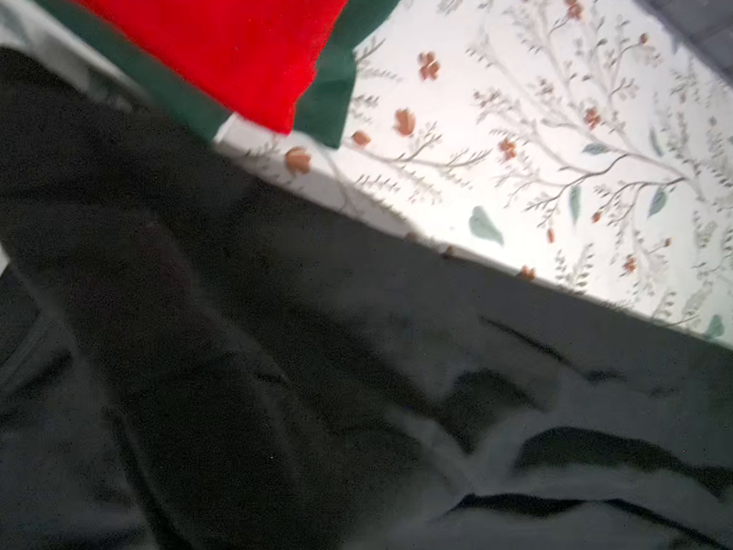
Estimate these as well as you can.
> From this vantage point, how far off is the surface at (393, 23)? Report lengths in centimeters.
26.9
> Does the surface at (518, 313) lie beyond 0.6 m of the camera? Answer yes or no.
no
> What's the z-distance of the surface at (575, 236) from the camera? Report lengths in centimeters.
33.3
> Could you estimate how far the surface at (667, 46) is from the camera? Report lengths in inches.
16.0
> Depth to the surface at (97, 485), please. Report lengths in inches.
6.2
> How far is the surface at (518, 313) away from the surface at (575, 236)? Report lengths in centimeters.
7.8
